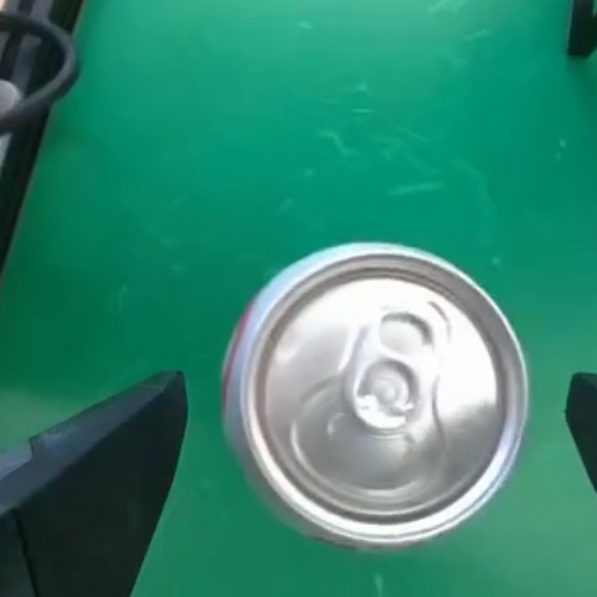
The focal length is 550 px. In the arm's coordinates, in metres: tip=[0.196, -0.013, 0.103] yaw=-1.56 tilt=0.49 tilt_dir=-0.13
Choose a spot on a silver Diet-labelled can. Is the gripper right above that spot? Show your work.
Silver Diet-labelled can: pixel (375, 369)
Where the gripper would land: (379, 395)
Gap right in the picture ≈ -0.001 m
Gap up in the picture ≈ 0.005 m
Picture right, in the arm's axes = (cos(yaw), sin(yaw)) = (cos(-1.56), sin(-1.56)) = (0.011, -1.000)
Picture up, in the arm's axes = (-sin(yaw), cos(yaw)) = (1.000, 0.011)
Move = gap right * picture right + gap up * picture up = -0.001 * (0.011, -1.000) + 0.005 * (1.000, 0.011) = (0.005, 0.001) m
New position = tip + move = (0.196, -0.013) + (0.005, 0.001) = (0.201, -0.012) m
Length of the move = sqrt(0.005^2 + 0.001^2) = 0.005 m
Lined up (within 0.02 m)? 0.005 < 0.02, so yes
